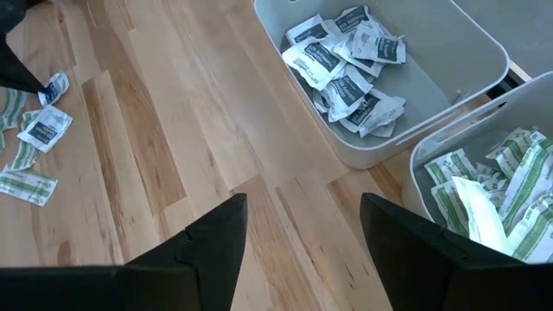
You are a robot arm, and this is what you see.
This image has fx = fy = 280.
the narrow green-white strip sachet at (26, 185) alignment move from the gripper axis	left 33 centimetres, down 10 centimetres
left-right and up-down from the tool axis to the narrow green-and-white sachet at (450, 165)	right 13 centimetres, down 3 centimetres
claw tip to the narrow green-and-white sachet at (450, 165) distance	18 centimetres
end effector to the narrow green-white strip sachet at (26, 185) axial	22 centimetres
